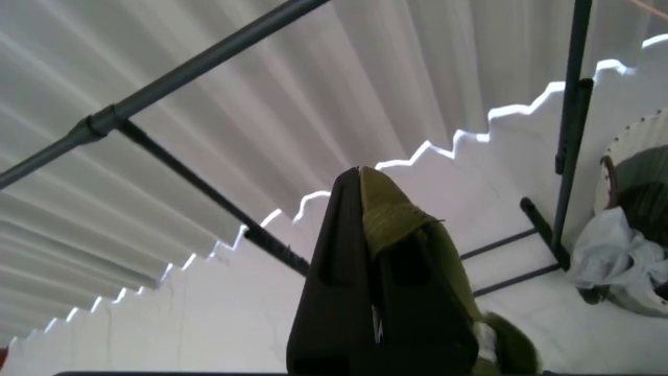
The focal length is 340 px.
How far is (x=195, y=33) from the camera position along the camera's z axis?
101.7 centimetres

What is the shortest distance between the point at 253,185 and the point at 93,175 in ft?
2.07

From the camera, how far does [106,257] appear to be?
1.69m

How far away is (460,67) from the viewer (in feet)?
4.12

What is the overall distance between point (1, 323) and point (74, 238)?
1.03 meters

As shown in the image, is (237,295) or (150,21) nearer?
(150,21)

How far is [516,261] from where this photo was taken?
1188 mm

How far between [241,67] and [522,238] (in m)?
1.16

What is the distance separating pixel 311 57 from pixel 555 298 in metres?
1.14

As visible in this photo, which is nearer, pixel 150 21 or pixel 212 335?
pixel 150 21

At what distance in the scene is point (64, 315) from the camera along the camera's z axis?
2.04 m

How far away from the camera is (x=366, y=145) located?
1.51m

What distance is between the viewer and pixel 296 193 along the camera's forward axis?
1.67 m

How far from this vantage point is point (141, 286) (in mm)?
1921

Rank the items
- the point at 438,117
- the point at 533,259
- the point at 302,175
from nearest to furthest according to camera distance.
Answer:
the point at 533,259, the point at 438,117, the point at 302,175

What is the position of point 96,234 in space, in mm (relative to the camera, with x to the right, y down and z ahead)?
(-1121, 209, 1573)

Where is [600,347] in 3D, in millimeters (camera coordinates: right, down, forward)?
(783, 460, 980)

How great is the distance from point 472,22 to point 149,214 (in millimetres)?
1551

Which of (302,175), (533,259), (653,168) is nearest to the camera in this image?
(653,168)

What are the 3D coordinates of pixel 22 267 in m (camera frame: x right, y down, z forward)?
(-1.530, 0.382, 1.633)

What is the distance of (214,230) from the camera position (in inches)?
68.60

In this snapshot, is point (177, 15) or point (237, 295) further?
point (237, 295)

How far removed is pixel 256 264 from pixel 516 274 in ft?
3.77
